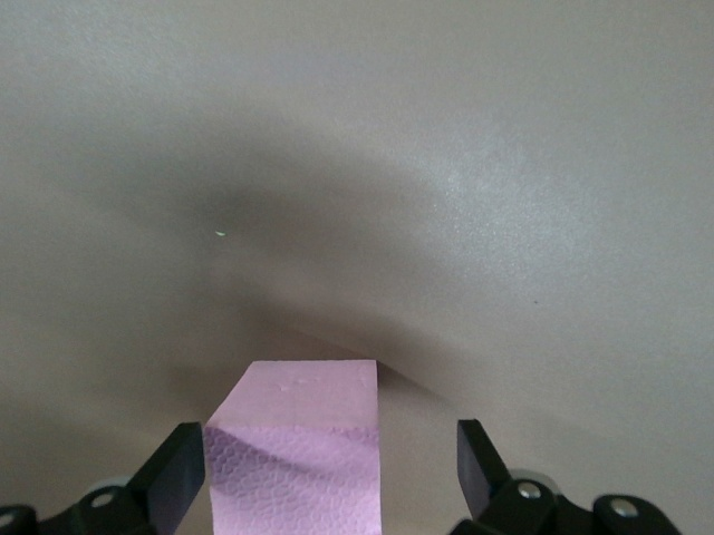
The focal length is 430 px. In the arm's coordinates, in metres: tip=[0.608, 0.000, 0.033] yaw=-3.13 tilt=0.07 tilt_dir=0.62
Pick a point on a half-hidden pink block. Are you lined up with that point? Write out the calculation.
Half-hidden pink block: at (299, 450)
Going straight down, the gripper lands at: (331, 426)
Error right in the picture ≈ -0.007 m
Error up in the picture ≈ 0.006 m (as if seen from straight overhead; perspective puts the point's pixel below the landing spot)
Picture right, in the arm's axes = (cos(yaw), sin(yaw)) = (cos(-3.13), sin(-3.13)) = (-1.000, -0.012)
Picture up, in the arm's axes = (-sin(yaw), cos(yaw)) = (0.012, -1.000)
Move = error right × picture right + error up × picture up = -0.007 × (-1.000, -0.012) + 0.006 × (0.012, -1.000) = (0.007, -0.006) m
Target = tip + move = (0.608, 0.000) + (0.007, -0.006) = (0.615, -0.006) m
Length of the move = √(0.007² + (-0.006)²) = 0.009 m
Lined up (within 0.02 m)? 0.009 < 0.02, so yes
